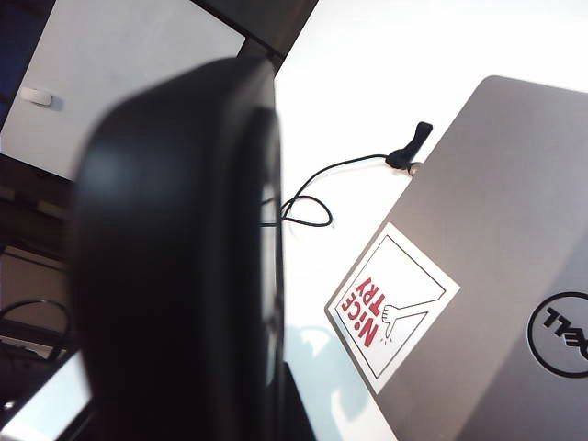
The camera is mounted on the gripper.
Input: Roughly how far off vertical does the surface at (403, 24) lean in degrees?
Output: 90°
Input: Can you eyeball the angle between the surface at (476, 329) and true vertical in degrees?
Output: 89°
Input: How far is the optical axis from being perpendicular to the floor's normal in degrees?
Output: 28°
